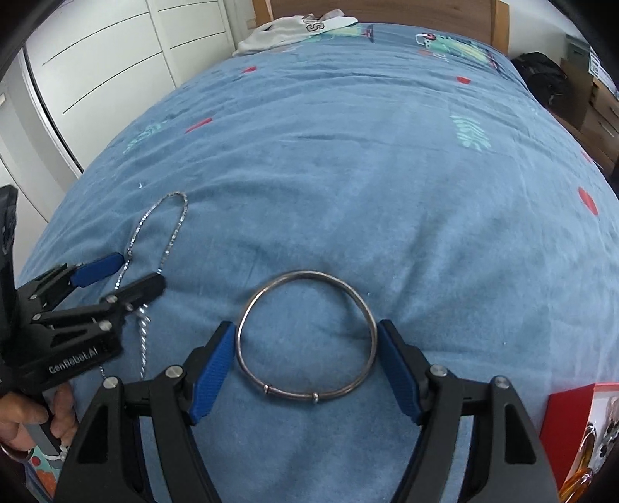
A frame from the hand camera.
Input: Which is further off, the spot at pixel (248, 445) or the spot at pixel (379, 139)?
Output: The spot at pixel (379, 139)
Input: How much larger is the depth of the spot at pixel (307, 192) than that of the spot at pixel (411, 238)? No need to be exact.
Output: 3 cm
Input: Report the depth value at the spot at pixel (448, 362). No need to be exact.
Output: 9 cm
Input: Which of the two, the spot at pixel (386, 329) or the spot at pixel (188, 142), is further from the camera?
Output: The spot at pixel (188, 142)
